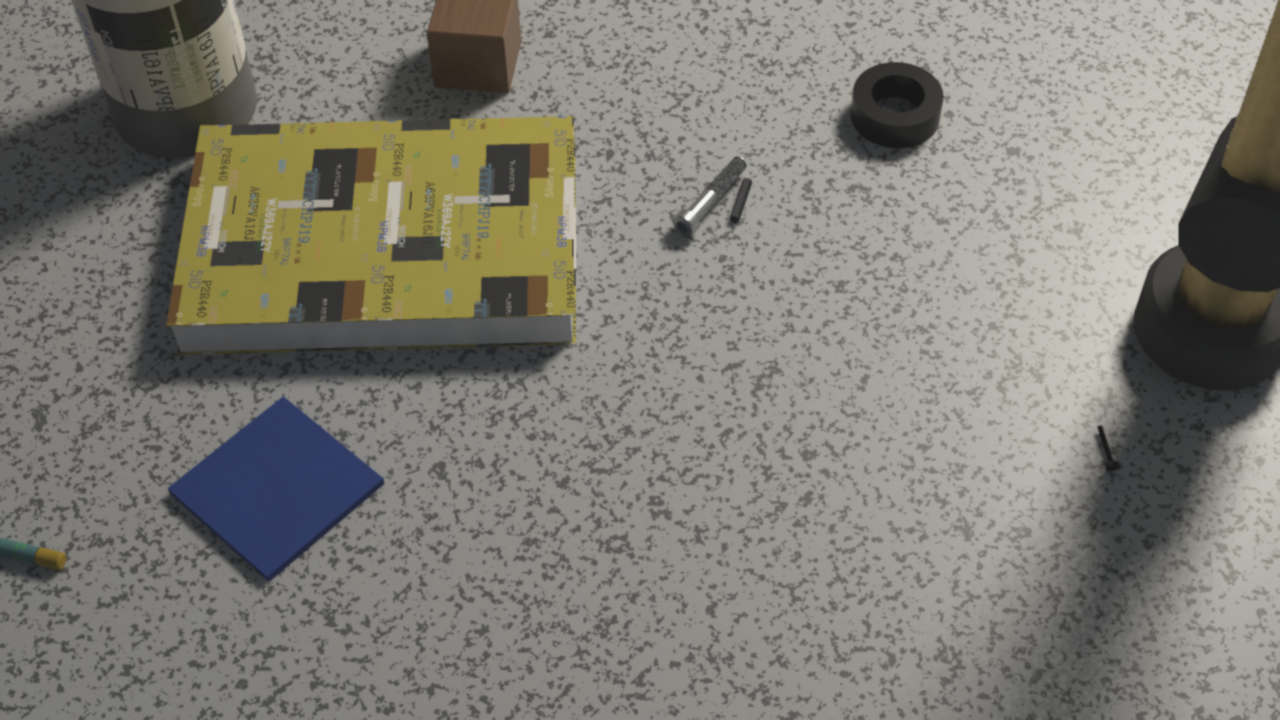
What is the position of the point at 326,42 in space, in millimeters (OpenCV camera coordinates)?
(-198, -201, 1144)

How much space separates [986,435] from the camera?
95.7 cm

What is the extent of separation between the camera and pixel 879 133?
1.077 metres

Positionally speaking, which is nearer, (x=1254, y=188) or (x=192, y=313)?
(x=1254, y=188)

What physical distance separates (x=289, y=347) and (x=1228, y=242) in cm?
49.7

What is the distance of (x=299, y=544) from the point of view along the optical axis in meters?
0.914

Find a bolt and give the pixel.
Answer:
[1110,463]

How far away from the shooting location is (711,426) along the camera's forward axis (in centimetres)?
96.2

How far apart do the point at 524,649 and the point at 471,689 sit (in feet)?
0.107

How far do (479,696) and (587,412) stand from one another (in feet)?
0.571

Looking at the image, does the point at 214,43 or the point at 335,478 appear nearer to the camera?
the point at 335,478

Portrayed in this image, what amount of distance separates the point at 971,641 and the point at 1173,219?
310 millimetres

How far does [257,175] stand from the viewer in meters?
1.039

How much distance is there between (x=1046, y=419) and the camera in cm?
96.2

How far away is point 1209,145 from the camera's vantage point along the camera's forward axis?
108.1 centimetres

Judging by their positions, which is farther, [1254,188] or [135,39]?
[135,39]

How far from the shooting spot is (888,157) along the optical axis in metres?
1.078

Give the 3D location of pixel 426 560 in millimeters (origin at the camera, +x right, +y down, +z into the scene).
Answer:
(-108, 101, 914)
